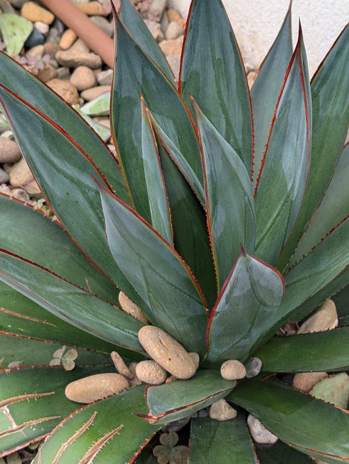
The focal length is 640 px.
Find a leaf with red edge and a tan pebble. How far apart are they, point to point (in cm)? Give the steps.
Leaf with red edge: at (284, 161), depth ≈ 60.0 cm
Tan pebble: at (96, 387), depth ≈ 64.7 cm
Offset across the image ≈ 28.9 cm
Depth offset = 64.7 - 60.0 = 4.7 cm
Total distance = √(offset across the image² + depth offset²) = √(28.9² + 4.7²) = 29.3 cm
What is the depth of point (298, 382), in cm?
68.8
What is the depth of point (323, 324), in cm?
69.5
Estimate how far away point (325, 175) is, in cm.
68.0
